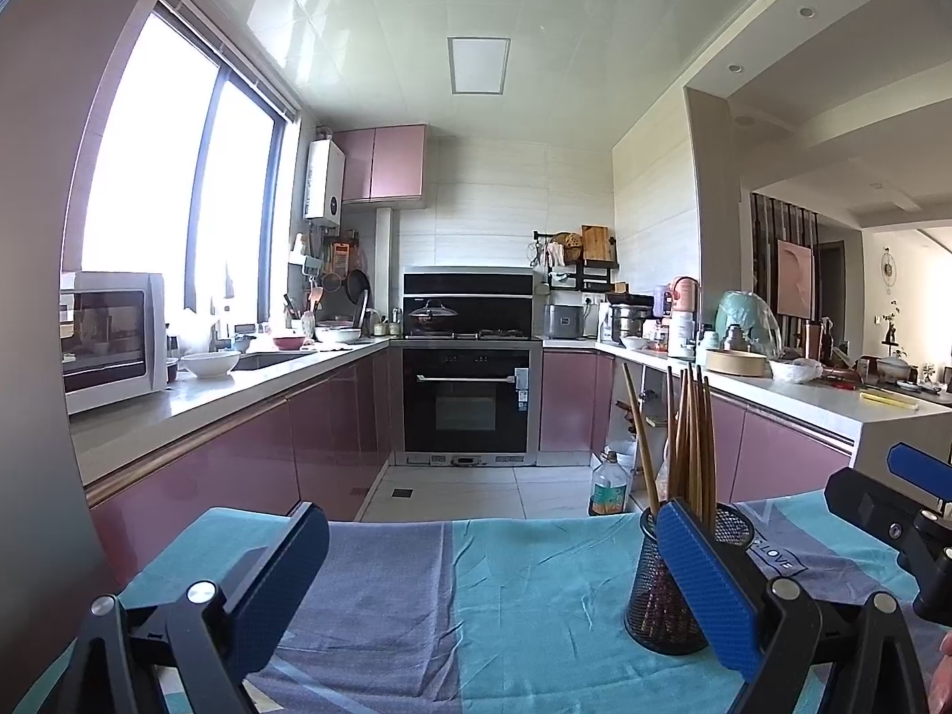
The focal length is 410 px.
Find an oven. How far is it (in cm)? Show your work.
Pixel: (467, 404)
Endpoints: (397, 402), (538, 403)
Size in the image = sqrt((538 - 397)**2 + (403 - 402)**2) = 141 px
Actual size ~ 83.5 cm
Distance = focal length * actual size / size in the image = 410 * 83.5 / 141 = 242.8 cm
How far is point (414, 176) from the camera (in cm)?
237.3
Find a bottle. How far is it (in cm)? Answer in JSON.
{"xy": [608, 476], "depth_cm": 179.5}
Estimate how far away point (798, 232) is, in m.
2.83
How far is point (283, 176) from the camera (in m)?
1.89
